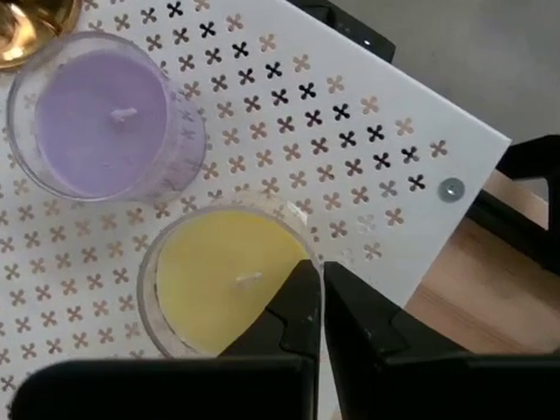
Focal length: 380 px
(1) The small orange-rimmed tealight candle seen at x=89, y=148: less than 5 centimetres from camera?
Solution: I don't see any small orange-rimmed tealight candle in this image.
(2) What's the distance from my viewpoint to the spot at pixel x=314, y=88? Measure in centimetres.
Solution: 15.1 centimetres.
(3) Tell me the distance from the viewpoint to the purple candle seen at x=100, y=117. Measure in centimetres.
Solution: It's roughly 12.2 centimetres from the lens.
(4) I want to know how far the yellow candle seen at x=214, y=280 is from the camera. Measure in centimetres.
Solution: I'd estimate 11.2 centimetres.
